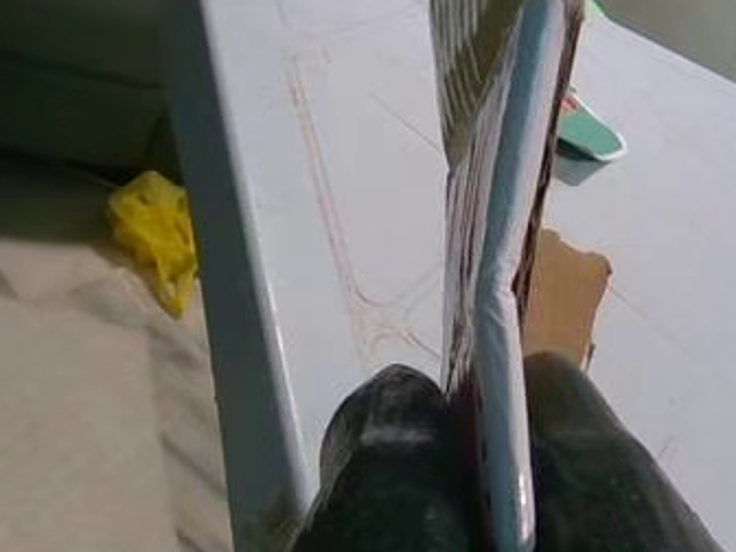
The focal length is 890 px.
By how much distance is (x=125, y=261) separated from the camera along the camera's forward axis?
1195mm

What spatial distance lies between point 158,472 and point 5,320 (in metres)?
0.258

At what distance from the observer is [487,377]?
2.75 inches

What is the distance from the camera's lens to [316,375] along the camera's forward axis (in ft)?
0.843

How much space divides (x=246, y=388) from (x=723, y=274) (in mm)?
285

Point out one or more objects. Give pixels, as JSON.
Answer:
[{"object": "wrapper", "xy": [496, 165]}]

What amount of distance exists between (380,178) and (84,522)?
0.741 meters

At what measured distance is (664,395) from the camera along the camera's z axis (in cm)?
33.8

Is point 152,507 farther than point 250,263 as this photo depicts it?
Yes

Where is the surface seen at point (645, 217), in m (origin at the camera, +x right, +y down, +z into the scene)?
(0.136, -0.028, 0.433)

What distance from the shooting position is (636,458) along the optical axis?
0.216 ft

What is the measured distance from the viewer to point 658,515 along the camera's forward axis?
0.061 m

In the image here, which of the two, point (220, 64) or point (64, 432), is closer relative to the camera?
point (220, 64)

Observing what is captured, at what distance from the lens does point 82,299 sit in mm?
1129

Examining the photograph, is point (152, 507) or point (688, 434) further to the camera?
point (152, 507)

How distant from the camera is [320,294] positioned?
28.0 centimetres

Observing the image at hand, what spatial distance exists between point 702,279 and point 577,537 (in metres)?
0.391

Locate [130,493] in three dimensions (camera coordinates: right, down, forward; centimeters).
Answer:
(-26.6, 24.5, 98.2)
